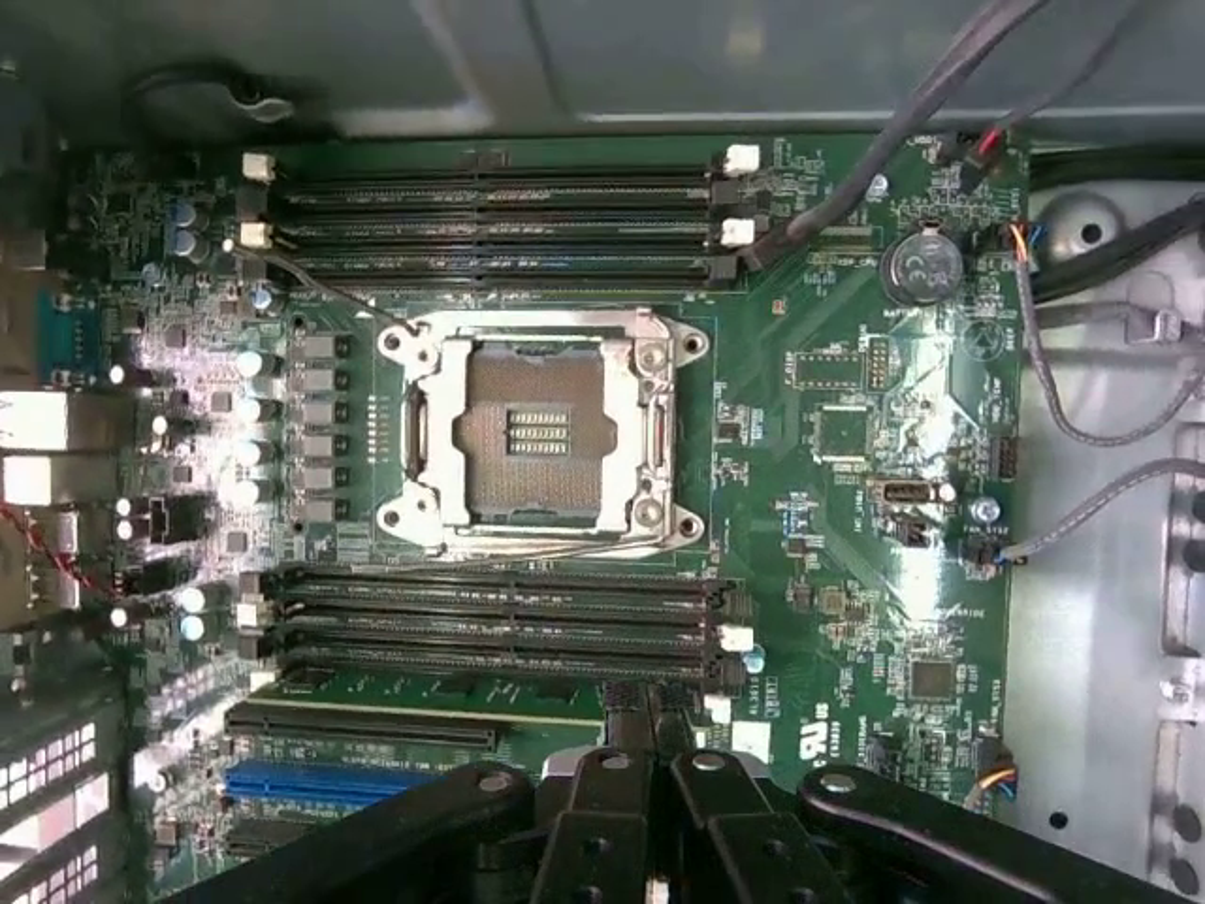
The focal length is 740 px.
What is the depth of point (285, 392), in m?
0.239
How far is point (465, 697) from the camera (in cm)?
23.6
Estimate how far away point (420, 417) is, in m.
0.232
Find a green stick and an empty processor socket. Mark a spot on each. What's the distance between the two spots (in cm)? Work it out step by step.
Green stick: at (424, 694), depth ≈ 23.8 cm
Empty processor socket: at (537, 430), depth ≈ 23.0 cm
Difference across the image ≈ 9.2 cm
Depth difference = 23.8 - 23.0 = 0.8 cm
Distance = √(difference across the image² + depth difference²) = √(9.2² + 0.8²) = 9.2 cm
